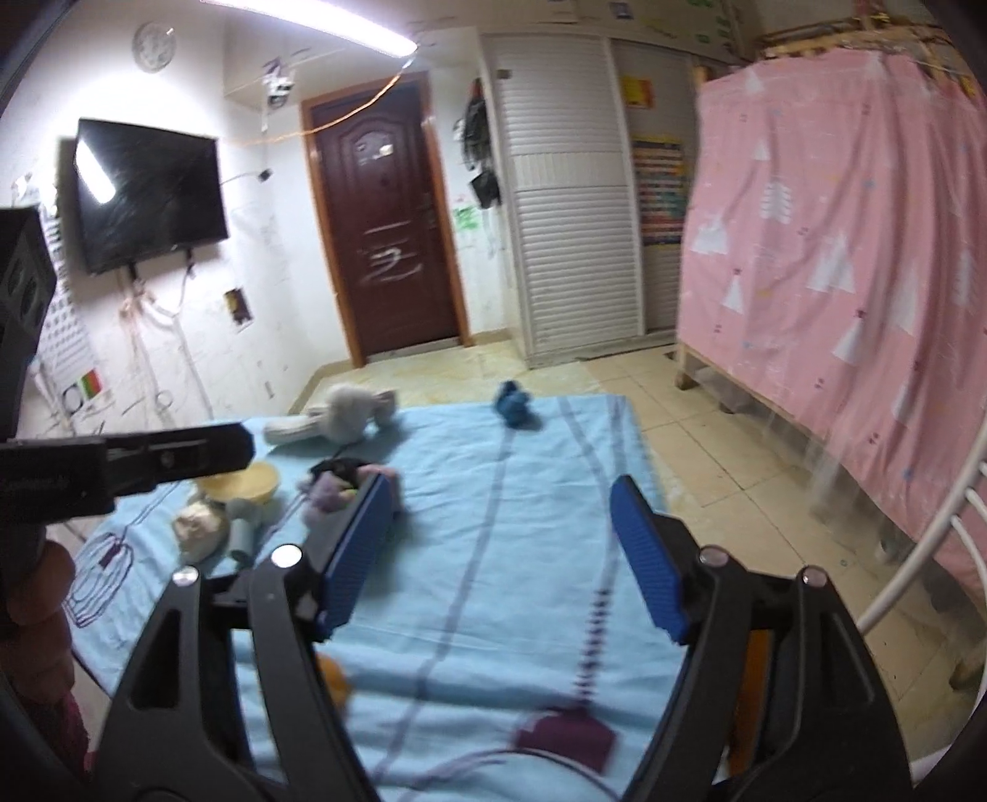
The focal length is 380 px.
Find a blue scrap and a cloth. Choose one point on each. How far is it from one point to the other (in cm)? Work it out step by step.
Blue scrap: at (514, 405), depth ≈ 33.9 cm
Cloth: at (494, 587), depth ≈ 19.5 cm
Offset across the image ≈ 9.9 cm
Depth offset = 33.9 − 19.5 = 14.4 cm
Straight-line distance = √(offset across the image² + depth offset²) = √(9.9² + 14.4²) = 17.5 cm
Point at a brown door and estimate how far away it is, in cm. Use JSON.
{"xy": [386, 216], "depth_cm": 236.4}
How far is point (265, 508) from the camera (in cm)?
27.2
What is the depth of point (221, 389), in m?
1.36
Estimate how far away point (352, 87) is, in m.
1.81
